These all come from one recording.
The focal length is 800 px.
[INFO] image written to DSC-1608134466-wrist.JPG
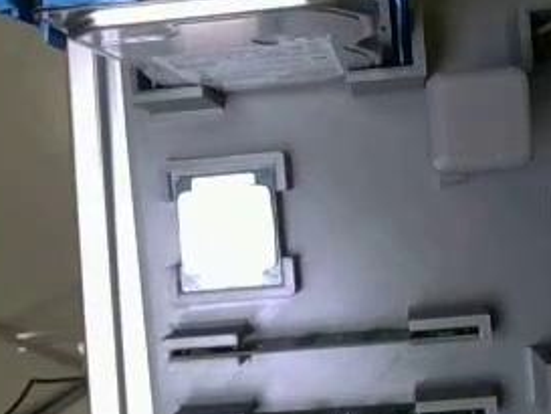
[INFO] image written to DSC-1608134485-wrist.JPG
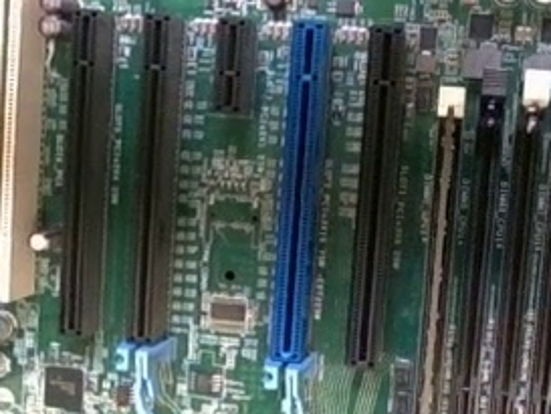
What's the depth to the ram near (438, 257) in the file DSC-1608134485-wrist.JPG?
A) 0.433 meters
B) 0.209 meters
B)

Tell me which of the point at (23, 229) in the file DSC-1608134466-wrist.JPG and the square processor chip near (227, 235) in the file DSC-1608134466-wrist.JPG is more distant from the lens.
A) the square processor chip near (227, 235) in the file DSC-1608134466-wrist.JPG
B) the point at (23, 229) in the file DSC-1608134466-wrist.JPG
B)

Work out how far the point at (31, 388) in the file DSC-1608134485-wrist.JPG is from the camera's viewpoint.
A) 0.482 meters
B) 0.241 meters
B)

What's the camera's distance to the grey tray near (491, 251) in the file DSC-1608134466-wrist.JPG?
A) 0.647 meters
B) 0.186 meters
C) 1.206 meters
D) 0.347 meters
D)

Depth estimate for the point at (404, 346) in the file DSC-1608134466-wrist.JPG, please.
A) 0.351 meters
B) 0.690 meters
A)

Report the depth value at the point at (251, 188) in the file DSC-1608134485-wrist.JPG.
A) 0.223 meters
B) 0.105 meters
A)

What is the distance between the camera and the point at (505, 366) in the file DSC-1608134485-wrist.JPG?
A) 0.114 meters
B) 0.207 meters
B)

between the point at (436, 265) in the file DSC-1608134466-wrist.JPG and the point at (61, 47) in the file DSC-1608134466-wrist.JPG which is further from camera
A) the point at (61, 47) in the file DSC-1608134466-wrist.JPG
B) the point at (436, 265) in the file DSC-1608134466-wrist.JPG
B)

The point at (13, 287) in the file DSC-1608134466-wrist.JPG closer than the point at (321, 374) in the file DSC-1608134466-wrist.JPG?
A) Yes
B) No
B)

